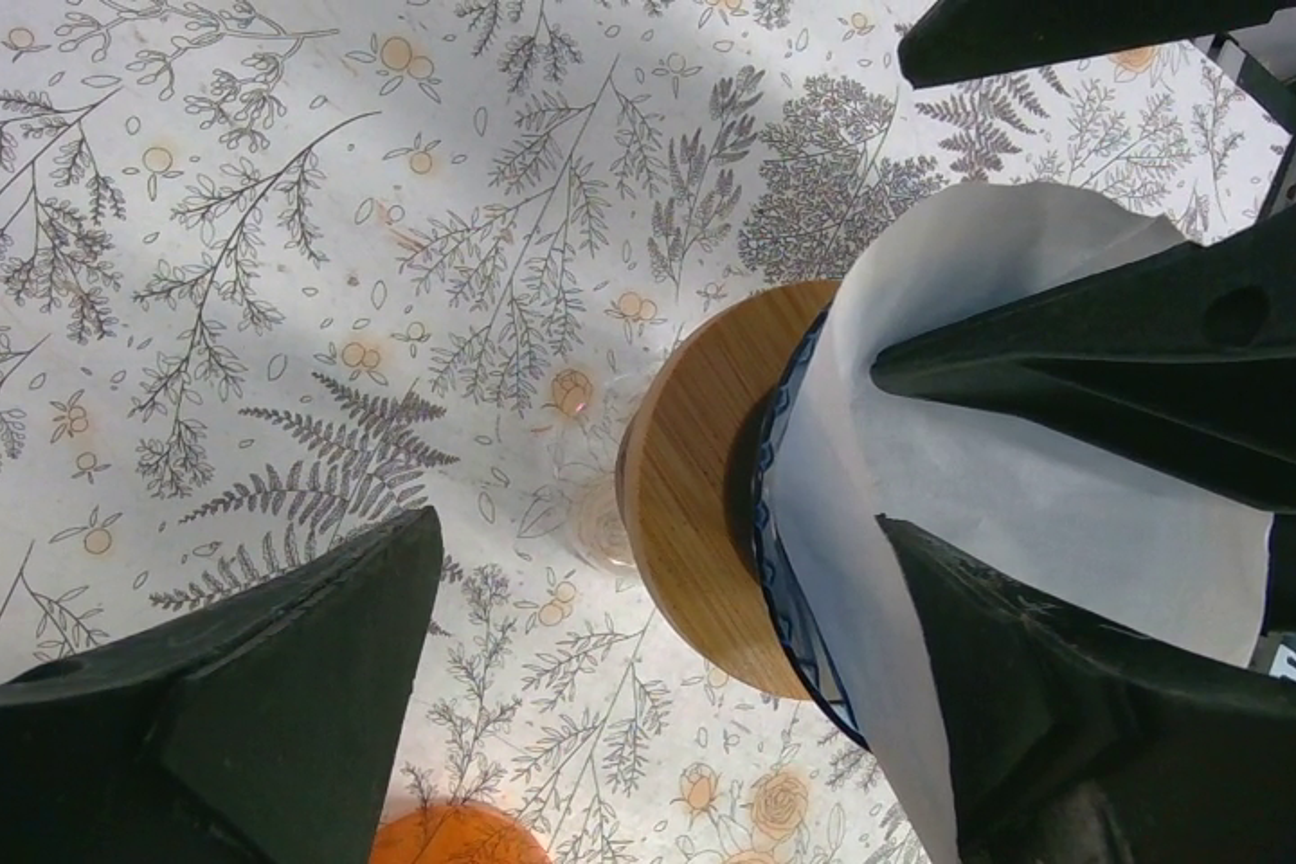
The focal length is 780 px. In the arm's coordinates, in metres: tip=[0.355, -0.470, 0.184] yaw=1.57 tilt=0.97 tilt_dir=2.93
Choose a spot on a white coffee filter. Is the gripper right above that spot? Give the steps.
White coffee filter: at (1010, 486)
Where the gripper would land: (620, 531)
Gap right in the image ≈ 0.069 m
Gap up in the image ≈ 0.009 m
Image right, in the arm's axes = (cos(yaw), sin(yaw)) = (cos(1.57), sin(1.57)) = (0.001, 1.000)
Image up, in the arm's axes = (-sin(yaw), cos(yaw)) = (-1.000, 0.001)
Move = gap right · image right + gap up · image up = 0.069 · (0.001, 1.000) + 0.009 · (-1.000, 0.001) = (-0.009, 0.069) m
Goal = tip + move = (0.355, -0.470) + (-0.009, 0.069) = (0.346, -0.401) m
Length of the move = √((-0.009)² + 0.069²) = 0.070 m
Lined up (within 0.02 m)? 0.070 ≥ 0.02, so no
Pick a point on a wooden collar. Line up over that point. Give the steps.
Wooden collar: at (708, 521)
Where the gripper would land: (620, 531)
Gap right in the image ≈ 0.019 m
Gap up in the image ≈ 0.002 m
Image right, in the arm's axes = (cos(yaw), sin(yaw)) = (cos(1.57), sin(1.57)) = (0.001, 1.000)
Image up, in the arm's axes = (-sin(yaw), cos(yaw)) = (-1.000, 0.001)
Move = gap right · image right + gap up · image up = 0.019 · (0.001, 1.000) + 0.002 · (-1.000, 0.001) = (-0.002, 0.019) m
Goal = tip + move = (0.355, -0.470) + (-0.002, 0.019) = (0.353, -0.451) m
Length of the move = √((-0.002)² + 0.019²) = 0.019 m
Lined up before the move (within 0.02 m)? 0.019 < 0.02, so yes
